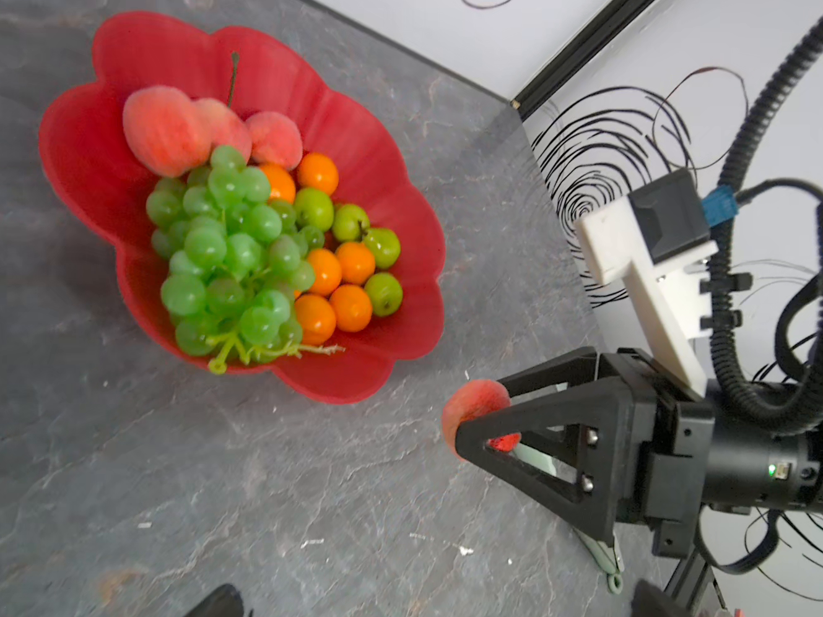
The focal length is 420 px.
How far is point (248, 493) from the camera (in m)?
0.25
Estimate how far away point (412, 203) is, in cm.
36.0
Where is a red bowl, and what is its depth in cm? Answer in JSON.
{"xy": [147, 48], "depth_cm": 24.2}
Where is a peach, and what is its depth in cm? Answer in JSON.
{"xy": [168, 136], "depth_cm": 22.2}
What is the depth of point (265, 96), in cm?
30.9
